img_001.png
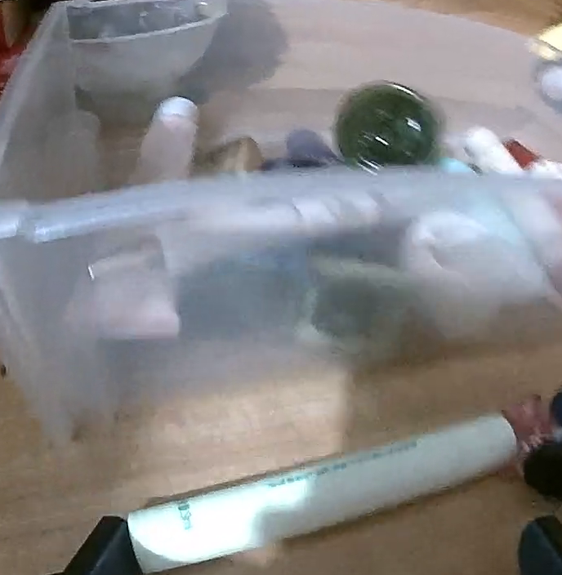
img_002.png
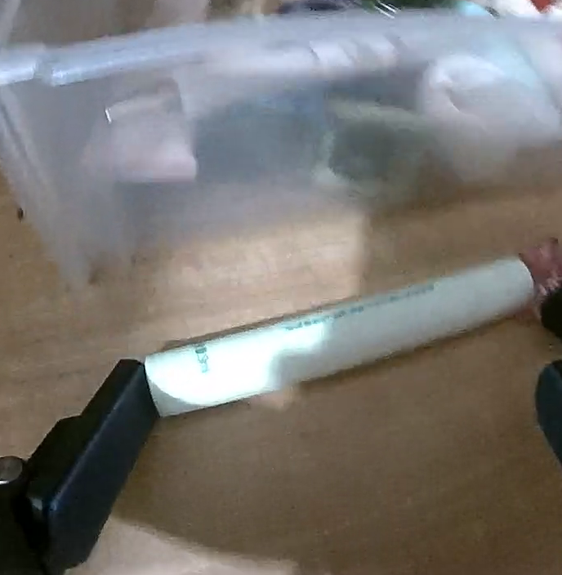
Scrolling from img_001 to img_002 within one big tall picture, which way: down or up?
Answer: Down
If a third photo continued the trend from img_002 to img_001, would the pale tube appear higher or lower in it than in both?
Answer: Lower
